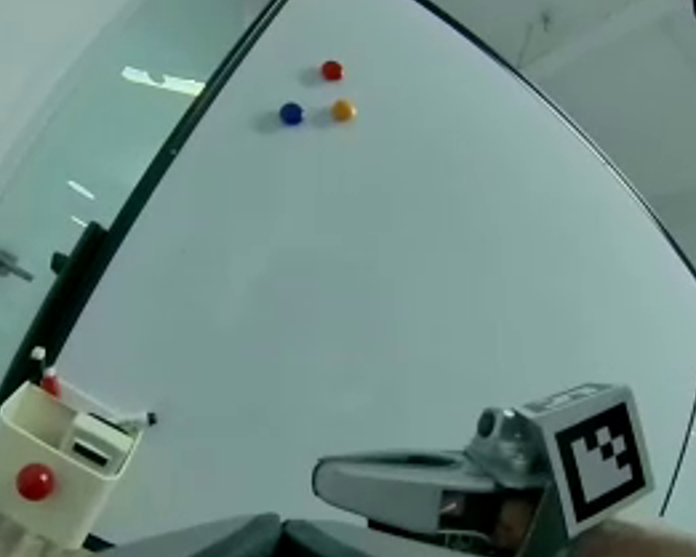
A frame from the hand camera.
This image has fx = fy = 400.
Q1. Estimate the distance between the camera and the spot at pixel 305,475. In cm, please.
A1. Around 42.9 cm.

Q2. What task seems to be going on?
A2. Handling items at a whiteboard

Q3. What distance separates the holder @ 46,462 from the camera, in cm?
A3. I'd say 24.7 cm.

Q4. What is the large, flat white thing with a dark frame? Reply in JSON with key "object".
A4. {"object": "whiteboard"}

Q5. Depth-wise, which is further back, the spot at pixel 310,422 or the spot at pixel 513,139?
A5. That would be the spot at pixel 513,139.

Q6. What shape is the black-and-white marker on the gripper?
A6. The marker is square.

